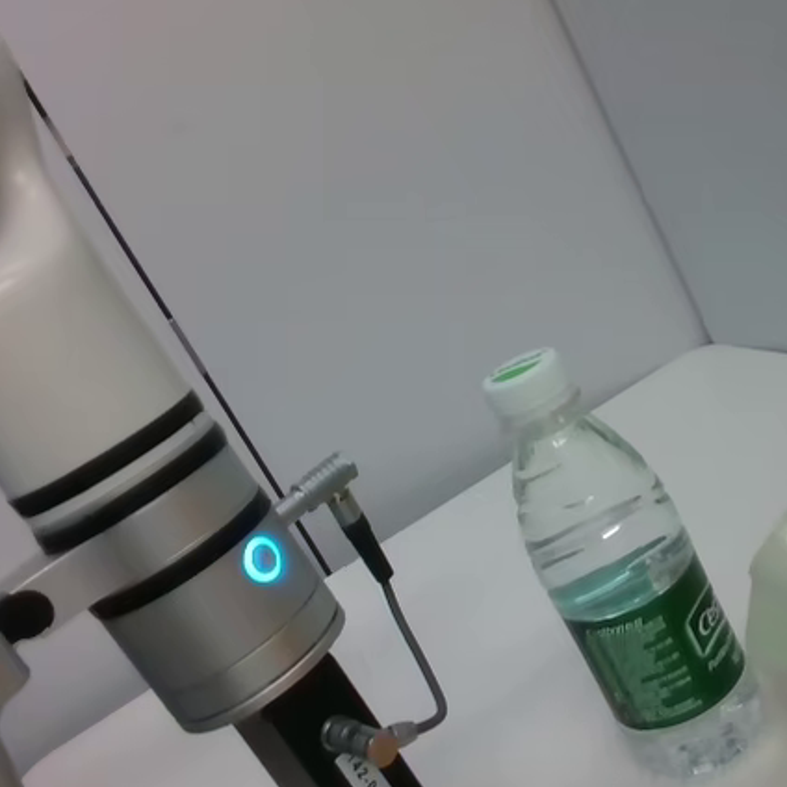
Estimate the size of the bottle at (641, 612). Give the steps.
True span ~ 18.0 cm
Endpoints: (515, 359), (718, 765)
Apparent span = sqrt((718 - 515)**2 + (765 - 359)**2) = 454 px
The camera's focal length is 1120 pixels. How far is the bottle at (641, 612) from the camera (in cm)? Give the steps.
Distance = focal length * true span / apparent span = 1120 * 18.0 / 454 = 44.4 cm
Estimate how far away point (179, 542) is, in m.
0.335
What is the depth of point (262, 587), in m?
0.349
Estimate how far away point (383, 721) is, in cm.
60.4
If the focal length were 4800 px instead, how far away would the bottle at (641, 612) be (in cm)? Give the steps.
Distance = focal length * true span / apparent span = 4800 * 18.0 / 454 = 190.3 cm
